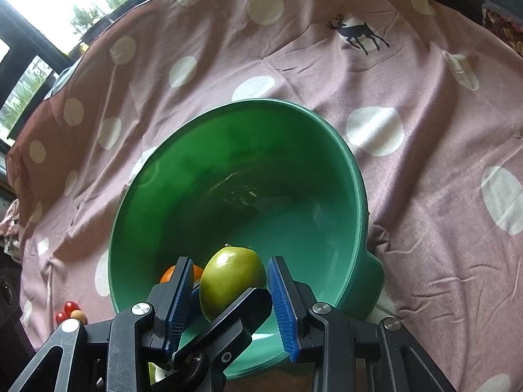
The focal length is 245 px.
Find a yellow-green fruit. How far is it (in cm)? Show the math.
Location: (233, 278)
Opposite edges: (199, 296), (259, 257)
Apparent size = sqrt((259 - 199)^2 + (296 - 257)^2) = 72 px
Real size ≈ 3.7 cm
Depth = focal length * real size / apparent size = 245 * 3.7 / 72 = 12.6 cm
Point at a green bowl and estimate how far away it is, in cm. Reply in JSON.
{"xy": [253, 101], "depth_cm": 18.1}
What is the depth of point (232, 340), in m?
0.09
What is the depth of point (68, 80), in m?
0.45
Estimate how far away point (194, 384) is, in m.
0.07
